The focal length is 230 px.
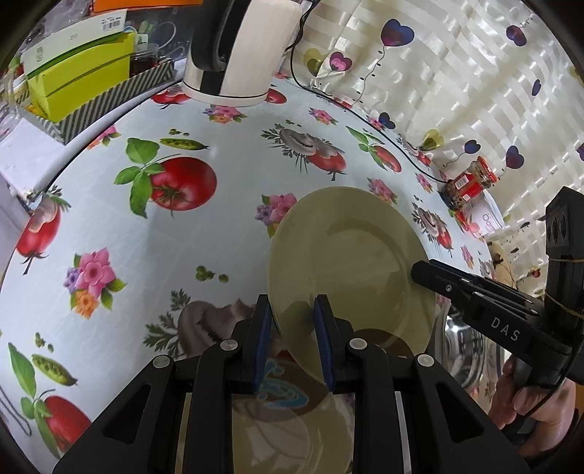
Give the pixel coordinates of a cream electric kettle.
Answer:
(240, 51)

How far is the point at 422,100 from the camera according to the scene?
33.5 cm

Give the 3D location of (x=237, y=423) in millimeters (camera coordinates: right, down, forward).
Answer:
(-35, 119, 111)

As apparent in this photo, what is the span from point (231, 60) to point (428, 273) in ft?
1.031

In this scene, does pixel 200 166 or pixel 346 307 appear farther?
pixel 200 166

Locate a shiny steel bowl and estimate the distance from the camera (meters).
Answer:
(463, 350), 0.208 meters

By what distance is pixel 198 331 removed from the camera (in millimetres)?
138

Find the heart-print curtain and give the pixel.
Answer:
(456, 72)

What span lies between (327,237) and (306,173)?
4.93 inches

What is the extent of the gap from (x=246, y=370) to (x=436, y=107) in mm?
555

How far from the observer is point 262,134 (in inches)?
10.11

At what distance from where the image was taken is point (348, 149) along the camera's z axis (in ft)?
1.047

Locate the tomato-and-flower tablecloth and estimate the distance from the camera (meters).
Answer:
(153, 240), 0.152 meters

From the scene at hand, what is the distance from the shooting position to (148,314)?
129 mm

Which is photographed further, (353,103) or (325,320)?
(353,103)

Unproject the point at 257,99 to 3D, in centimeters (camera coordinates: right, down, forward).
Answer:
(-4.8, -21.7, 28.2)

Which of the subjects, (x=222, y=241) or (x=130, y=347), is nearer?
(x=130, y=347)

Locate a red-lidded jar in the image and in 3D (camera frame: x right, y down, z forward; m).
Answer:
(470, 182), at (0.364, -0.126, 0.332)

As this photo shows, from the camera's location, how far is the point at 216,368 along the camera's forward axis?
0.209ft

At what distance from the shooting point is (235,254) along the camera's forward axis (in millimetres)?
175

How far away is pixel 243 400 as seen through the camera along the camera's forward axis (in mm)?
115

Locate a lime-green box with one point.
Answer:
(80,84)

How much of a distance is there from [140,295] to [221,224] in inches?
3.49
